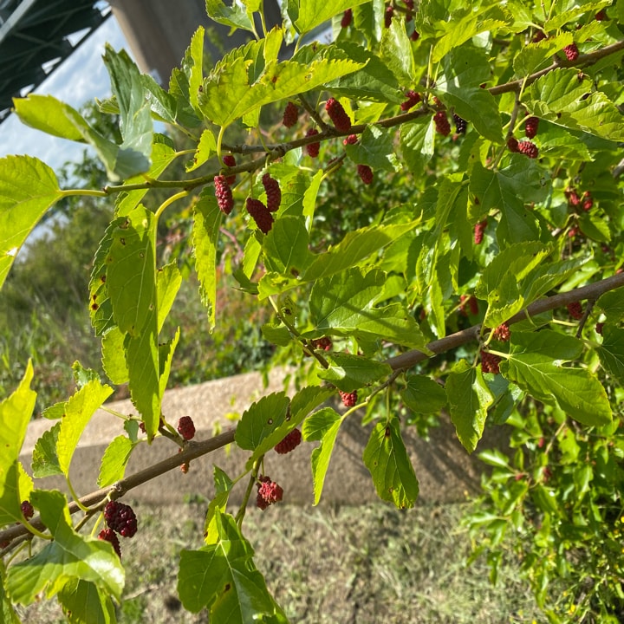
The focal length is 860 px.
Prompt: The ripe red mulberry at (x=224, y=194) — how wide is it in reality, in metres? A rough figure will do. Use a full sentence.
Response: A grasp on the ripe red mulberry at (x=224, y=194) requires a jaw opening of about 0.01 m.

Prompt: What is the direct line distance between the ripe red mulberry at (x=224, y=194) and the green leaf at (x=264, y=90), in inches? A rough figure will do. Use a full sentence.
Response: The Euclidean distance from the ripe red mulberry at (x=224, y=194) to the green leaf at (x=264, y=90) measures 3 in.

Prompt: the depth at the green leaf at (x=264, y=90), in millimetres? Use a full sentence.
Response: The z-distance from the camera to the green leaf at (x=264, y=90) is 423 mm.

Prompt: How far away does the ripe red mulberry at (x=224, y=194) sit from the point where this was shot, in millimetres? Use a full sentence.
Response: In camera coordinates, the ripe red mulberry at (x=224, y=194) has a depth of 492 mm.

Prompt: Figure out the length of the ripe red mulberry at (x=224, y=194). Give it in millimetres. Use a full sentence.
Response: The actual length of the ripe red mulberry at (x=224, y=194) is close to 22 mm.

